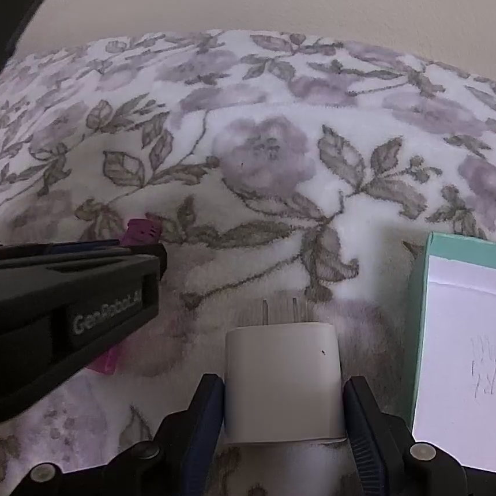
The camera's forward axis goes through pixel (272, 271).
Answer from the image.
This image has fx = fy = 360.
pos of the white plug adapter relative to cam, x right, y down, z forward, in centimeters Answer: (0.1, 3.0, 11.2)
